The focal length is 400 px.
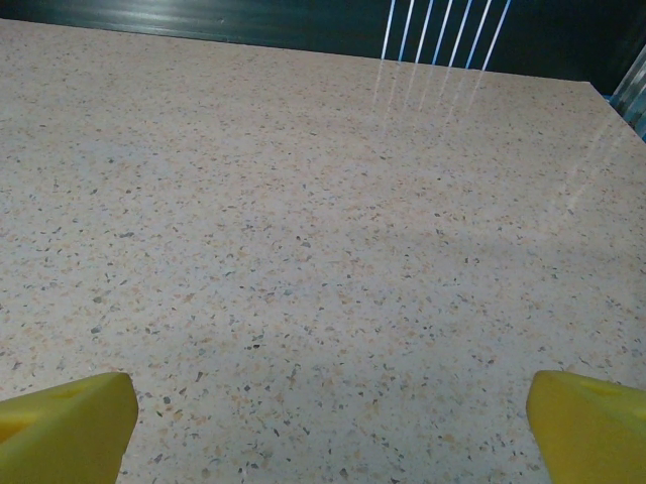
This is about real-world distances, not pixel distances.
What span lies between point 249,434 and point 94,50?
0.388m

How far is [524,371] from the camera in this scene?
7.28 inches

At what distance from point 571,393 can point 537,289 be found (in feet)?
0.520

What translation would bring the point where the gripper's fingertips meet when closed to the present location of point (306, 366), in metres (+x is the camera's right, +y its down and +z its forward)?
(-0.010, 0.020, 0.084)

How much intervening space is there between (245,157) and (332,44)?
0.209 metres

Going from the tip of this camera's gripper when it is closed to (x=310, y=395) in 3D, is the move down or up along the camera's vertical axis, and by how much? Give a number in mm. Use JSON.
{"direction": "down", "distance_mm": 29}

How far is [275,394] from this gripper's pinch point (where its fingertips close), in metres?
0.083

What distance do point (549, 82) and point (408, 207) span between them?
0.286 m

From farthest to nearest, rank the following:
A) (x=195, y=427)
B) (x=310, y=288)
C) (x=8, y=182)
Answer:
(x=8, y=182)
(x=310, y=288)
(x=195, y=427)

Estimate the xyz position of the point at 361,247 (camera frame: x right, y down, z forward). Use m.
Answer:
(0.022, 0.001, 0.230)

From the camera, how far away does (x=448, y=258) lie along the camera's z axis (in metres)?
0.231

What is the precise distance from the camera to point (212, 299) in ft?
0.646

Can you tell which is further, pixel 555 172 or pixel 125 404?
pixel 555 172

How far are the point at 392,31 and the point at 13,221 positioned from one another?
366mm

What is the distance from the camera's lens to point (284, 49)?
411 mm

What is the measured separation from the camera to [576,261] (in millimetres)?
238

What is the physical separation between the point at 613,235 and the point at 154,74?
15.15 inches

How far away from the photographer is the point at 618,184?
0.981ft

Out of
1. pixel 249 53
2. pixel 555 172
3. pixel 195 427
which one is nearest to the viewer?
pixel 195 427

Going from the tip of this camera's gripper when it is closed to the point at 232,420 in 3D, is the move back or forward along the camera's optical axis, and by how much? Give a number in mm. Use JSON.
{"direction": "forward", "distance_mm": 66}

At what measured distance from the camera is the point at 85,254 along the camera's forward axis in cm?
20.9

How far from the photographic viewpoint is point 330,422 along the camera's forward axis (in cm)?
16.2

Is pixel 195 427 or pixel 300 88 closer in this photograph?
pixel 195 427

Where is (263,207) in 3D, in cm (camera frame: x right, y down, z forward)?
(-3.8, -2.4, 24.7)

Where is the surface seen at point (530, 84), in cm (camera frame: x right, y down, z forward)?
(21.5, -16.9, 40.9)

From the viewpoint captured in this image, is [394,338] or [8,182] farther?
[8,182]

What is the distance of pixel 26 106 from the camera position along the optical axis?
0.981ft
